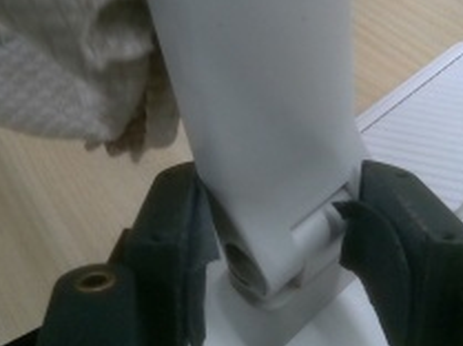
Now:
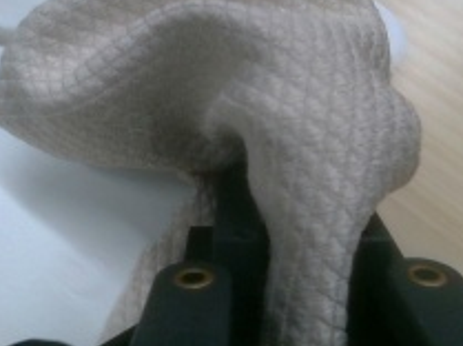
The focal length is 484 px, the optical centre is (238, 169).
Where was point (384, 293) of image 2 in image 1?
on the gripper
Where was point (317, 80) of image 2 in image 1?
out of view
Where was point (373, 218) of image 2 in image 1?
on the gripper
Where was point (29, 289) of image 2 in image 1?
out of view
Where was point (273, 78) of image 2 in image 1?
out of view
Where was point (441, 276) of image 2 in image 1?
on the gripper
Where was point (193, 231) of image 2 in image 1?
on the gripper
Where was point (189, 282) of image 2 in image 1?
on the gripper
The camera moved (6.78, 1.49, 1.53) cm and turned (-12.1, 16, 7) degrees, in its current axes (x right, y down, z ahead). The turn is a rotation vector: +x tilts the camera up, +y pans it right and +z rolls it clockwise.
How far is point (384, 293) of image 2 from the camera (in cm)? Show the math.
Match in image 1: it moves with the camera, so can't triangulate
Estimated depth ≈ 6.9 cm
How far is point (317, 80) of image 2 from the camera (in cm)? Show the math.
Match in image 1: out of view, so can't triangulate
Estimated depth ≈ 7.8 cm
